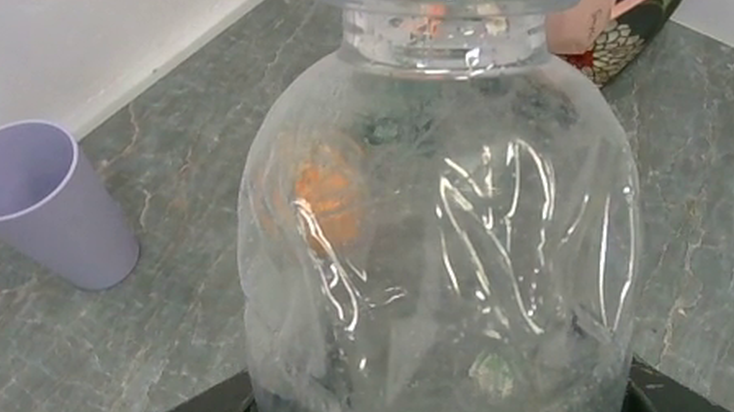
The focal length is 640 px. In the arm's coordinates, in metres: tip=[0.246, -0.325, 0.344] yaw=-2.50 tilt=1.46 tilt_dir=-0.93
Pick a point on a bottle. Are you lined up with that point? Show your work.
Bottle: pixel (440, 197)
Spot straight below the gripper: (452, 332)
Offset right in the image ≈ 0.003 m
Offset up in the image ≈ -0.023 m (measured in the arm's xy plane; from this camera angle, the point appears above the landing spot)
Image right, in the arm's axes = (cos(yaw), sin(yaw)) = (cos(-2.50), sin(-2.50)) = (-0.801, -0.598)
Image up, in the arm's axes = (-sin(yaw), cos(yaw)) = (0.598, -0.801)
Move = offset right × image right + offset up × image up = 0.003 × (-0.801, -0.598) + (-0.023) × (0.598, -0.801) = (-0.016, 0.017) m
New position = tip + move = (0.246, -0.325) + (-0.016, 0.017) = (0.230, -0.308) m
Distance to move = √((-0.016)² + 0.017²) = 0.023 m
Lined up (within 0.02 m)? 0.023 ≥ 0.02, so no
